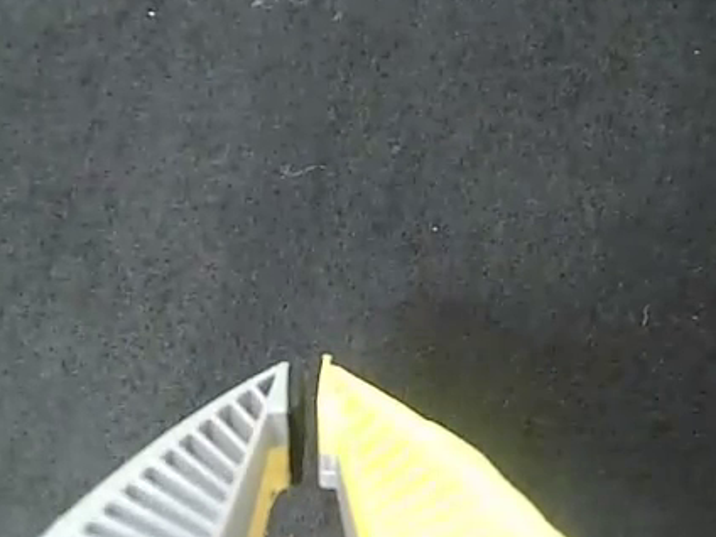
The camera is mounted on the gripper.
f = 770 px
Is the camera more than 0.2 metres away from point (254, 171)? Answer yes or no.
no
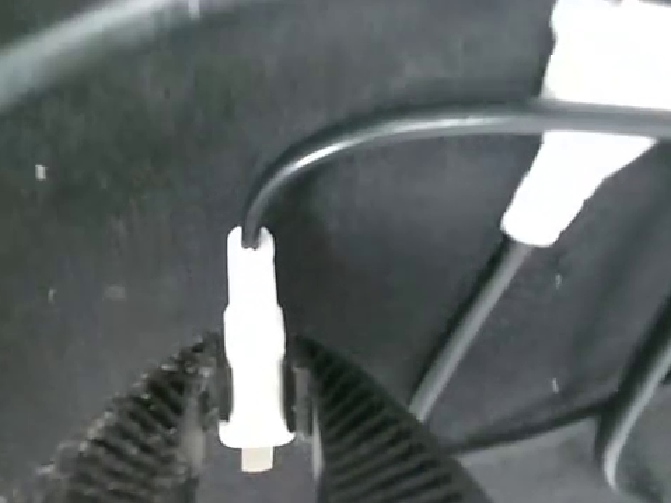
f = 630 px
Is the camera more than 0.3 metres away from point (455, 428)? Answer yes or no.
no
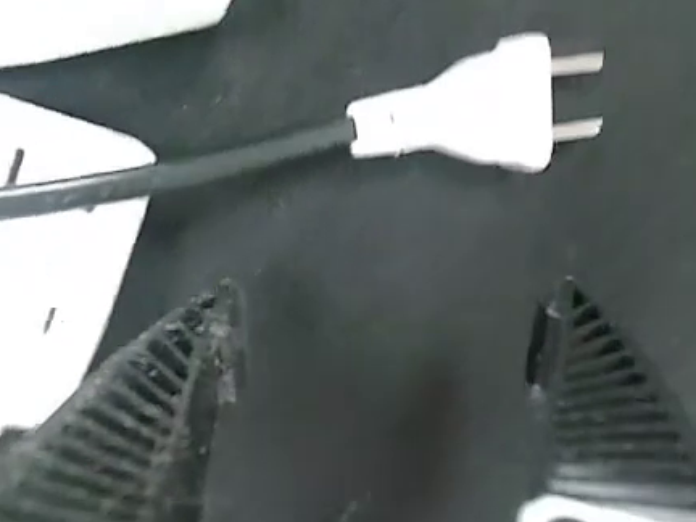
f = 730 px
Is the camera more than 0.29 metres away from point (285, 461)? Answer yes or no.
no
